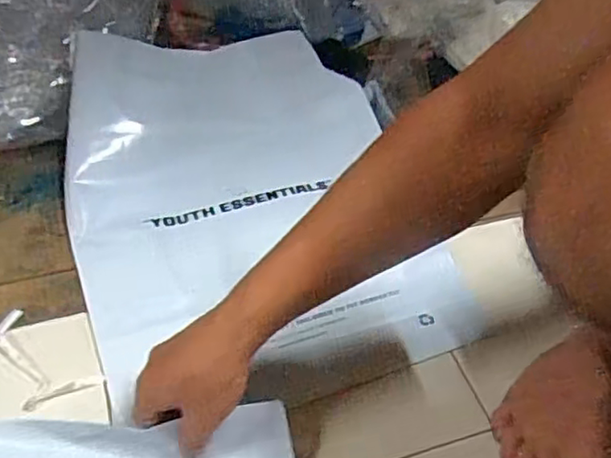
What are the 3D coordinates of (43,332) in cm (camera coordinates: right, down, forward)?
(-23.4, 9.2, 56.6)

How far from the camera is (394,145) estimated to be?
0.408 meters

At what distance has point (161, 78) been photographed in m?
0.730

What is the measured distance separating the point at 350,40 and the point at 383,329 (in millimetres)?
449

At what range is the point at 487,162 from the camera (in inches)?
15.88

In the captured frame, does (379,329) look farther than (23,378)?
Yes

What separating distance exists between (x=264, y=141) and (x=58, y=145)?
0.749 ft

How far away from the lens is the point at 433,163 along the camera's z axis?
1.329ft

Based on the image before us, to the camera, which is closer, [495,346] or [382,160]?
[382,160]

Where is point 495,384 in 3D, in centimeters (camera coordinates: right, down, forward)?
(16.6, 13.6, 56.2)

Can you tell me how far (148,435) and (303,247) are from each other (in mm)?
200

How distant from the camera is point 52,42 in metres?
0.694

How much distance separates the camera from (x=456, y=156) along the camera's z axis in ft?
1.319

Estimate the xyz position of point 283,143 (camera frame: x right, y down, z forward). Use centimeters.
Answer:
(-2.6, -10.1, 74.7)

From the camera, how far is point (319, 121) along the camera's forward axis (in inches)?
30.27

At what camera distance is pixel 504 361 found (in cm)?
57.5

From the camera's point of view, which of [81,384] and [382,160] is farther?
[81,384]

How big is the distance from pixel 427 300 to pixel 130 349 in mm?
278

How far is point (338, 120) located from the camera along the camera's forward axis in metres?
0.773

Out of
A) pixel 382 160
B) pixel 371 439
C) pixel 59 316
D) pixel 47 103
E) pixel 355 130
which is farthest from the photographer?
pixel 355 130

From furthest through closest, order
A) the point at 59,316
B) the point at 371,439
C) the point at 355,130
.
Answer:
the point at 355,130
the point at 59,316
the point at 371,439

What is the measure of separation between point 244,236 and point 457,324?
23.0cm

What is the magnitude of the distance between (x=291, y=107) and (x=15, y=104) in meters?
0.309
